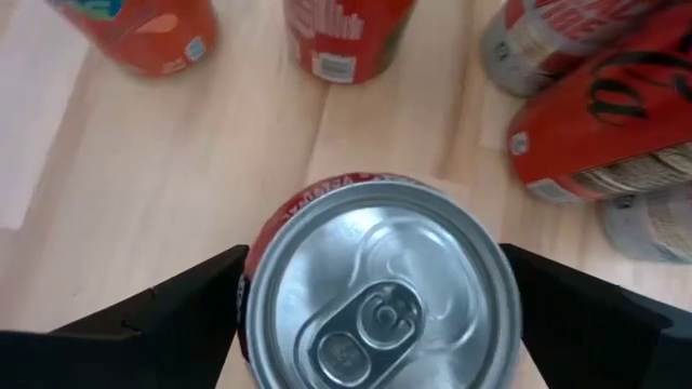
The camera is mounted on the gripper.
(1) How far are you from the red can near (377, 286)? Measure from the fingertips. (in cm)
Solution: About 2.7cm straight-line.
